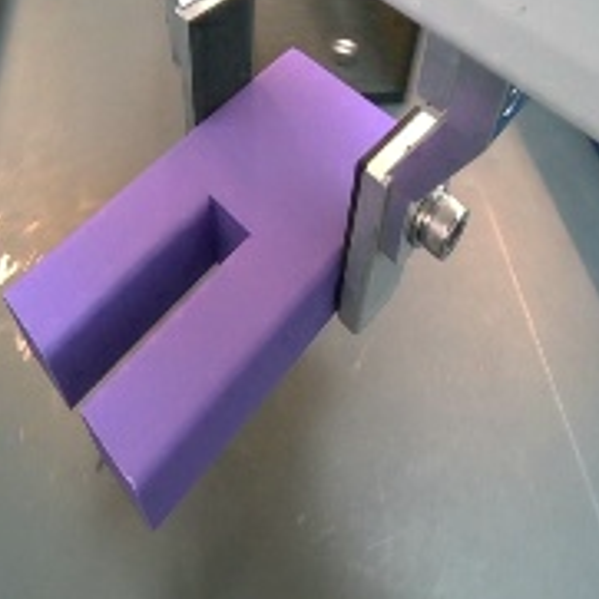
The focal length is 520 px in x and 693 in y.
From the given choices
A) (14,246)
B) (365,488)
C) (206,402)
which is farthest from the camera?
(14,246)

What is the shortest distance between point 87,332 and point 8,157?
0.16m

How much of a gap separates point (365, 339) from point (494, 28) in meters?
0.15

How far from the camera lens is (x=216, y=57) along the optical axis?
14.9cm

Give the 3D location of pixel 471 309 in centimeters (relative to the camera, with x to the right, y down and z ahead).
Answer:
(7.2, 0.3, 22.6)

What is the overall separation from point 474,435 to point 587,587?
0.164 feet

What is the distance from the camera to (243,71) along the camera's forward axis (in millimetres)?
158

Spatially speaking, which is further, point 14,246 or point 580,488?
point 14,246

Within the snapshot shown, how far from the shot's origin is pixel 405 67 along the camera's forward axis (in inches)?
10.72

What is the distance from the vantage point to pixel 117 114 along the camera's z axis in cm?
26.2

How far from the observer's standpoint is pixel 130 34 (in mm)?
293

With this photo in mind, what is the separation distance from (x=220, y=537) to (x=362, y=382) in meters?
0.07

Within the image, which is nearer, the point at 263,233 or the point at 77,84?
the point at 263,233

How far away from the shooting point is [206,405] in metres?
0.11

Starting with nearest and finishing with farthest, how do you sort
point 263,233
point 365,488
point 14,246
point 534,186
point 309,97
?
1. point 263,233
2. point 309,97
3. point 365,488
4. point 14,246
5. point 534,186

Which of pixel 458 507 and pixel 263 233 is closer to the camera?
pixel 263 233

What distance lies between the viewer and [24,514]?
0.554 feet

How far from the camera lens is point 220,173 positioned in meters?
0.14

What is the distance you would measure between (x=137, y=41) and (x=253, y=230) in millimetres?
202

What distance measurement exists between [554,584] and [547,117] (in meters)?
0.19

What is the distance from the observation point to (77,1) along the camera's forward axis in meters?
0.30

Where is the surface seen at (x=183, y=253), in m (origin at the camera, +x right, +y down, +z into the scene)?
(-0.031, -0.009, 0.139)

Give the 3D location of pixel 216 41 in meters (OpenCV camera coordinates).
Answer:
(-0.023, -0.055, 0.146)
